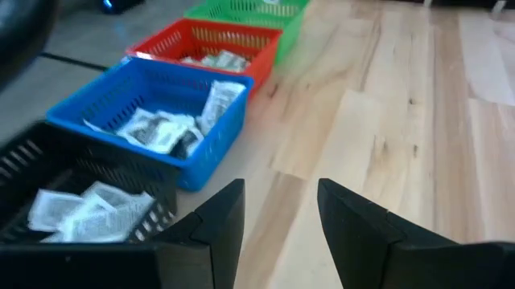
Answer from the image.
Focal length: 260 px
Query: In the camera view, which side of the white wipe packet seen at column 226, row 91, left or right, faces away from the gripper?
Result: left
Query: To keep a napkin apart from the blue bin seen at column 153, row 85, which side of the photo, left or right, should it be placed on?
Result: right
